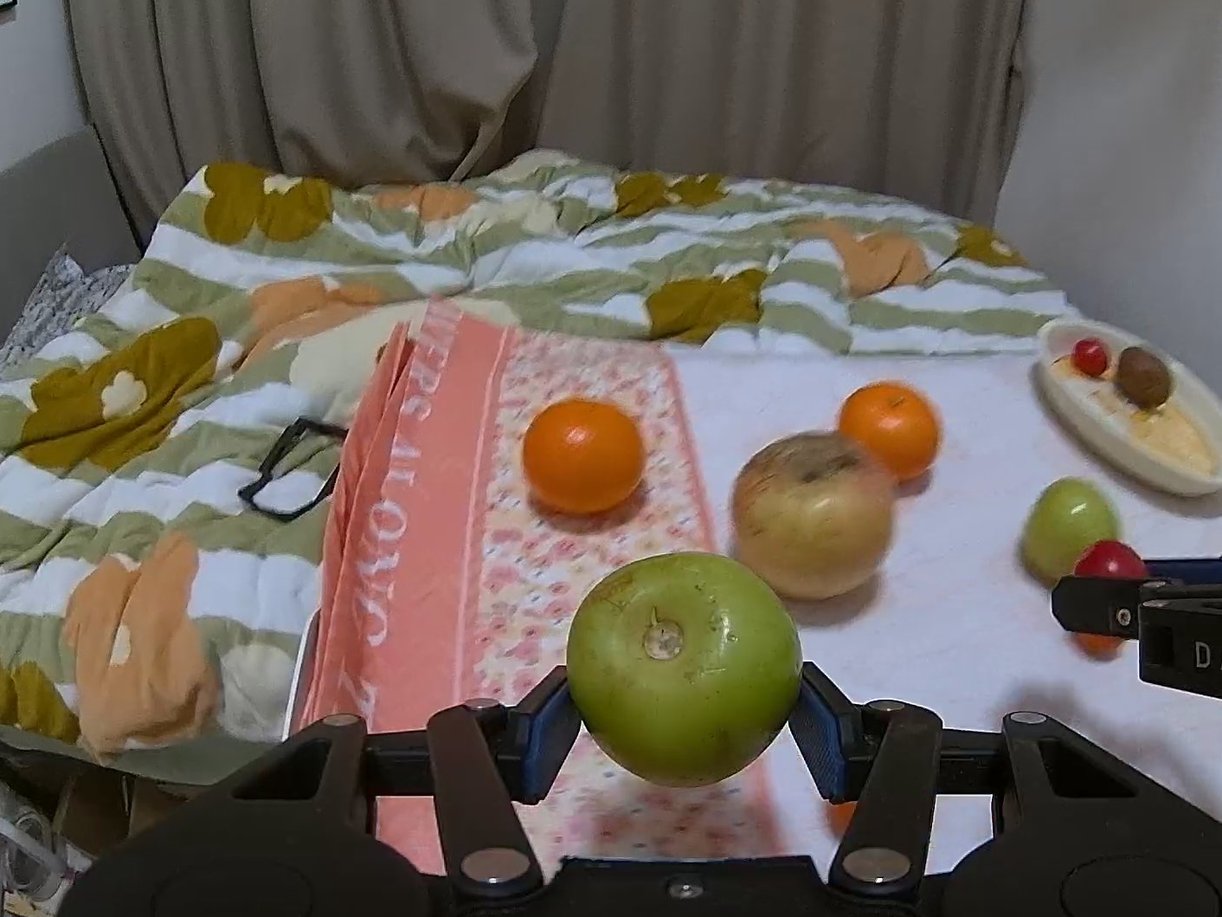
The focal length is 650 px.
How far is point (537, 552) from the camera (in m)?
0.294
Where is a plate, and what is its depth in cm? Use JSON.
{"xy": [1102, 431], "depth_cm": 35.9}
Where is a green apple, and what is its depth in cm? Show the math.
Location: (684, 654)
Edges: (616, 570), (752, 760)
Span in the image = sqrt((752 - 616)**2 + (760 - 570)**2) = 234 px
Actual span ~ 4.8 cm
Depth = focal length * actual span / span in the image = 650 * 4.8 / 234 = 13.3 cm
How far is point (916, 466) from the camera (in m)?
0.324
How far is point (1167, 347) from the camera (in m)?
0.906
